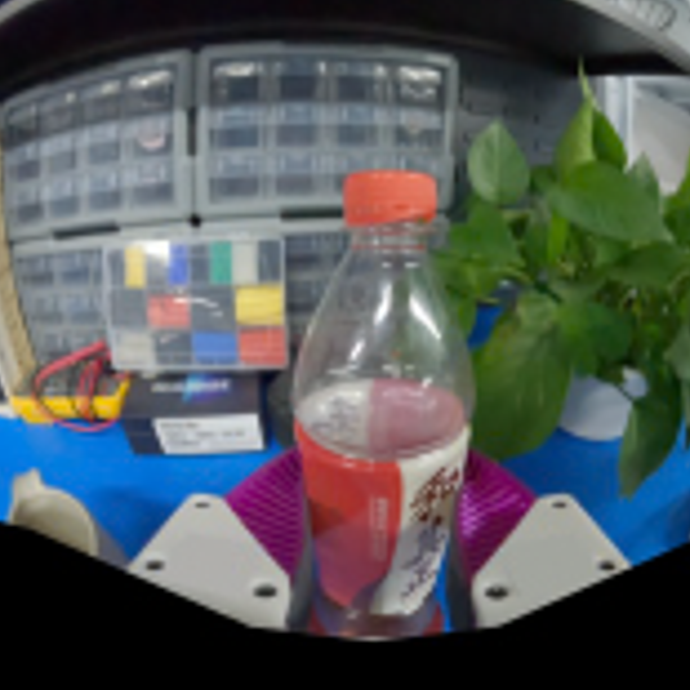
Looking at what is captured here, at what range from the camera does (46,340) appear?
40.3 cm

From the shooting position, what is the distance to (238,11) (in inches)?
11.93

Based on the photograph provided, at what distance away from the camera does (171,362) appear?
0.37m

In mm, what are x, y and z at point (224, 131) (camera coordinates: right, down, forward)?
(-123, -204, 327)

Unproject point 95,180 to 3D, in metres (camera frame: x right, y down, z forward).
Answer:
(-0.275, -0.163, 0.327)

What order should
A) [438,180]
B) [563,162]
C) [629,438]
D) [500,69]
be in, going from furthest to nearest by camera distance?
[500,69] → [438,180] → [563,162] → [629,438]

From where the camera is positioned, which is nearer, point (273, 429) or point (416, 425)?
point (416, 425)

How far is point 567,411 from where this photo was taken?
1.111 feet

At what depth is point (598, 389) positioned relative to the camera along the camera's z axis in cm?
30.2

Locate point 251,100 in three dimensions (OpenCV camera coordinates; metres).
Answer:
(-0.097, -0.233, 0.316)

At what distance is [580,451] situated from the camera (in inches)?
12.93

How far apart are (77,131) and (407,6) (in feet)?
1.29

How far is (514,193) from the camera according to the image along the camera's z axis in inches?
9.65

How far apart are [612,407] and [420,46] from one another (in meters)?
0.52

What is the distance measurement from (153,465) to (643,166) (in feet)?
1.73

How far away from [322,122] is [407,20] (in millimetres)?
204

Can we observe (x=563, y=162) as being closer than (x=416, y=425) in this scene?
No

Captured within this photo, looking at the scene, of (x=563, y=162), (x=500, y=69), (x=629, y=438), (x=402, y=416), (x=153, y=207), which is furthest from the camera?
(x=500, y=69)

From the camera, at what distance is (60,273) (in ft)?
1.23

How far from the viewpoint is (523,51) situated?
42.5 cm

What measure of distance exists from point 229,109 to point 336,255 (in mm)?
195

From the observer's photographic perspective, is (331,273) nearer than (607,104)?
Yes

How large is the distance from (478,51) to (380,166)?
0.976 ft
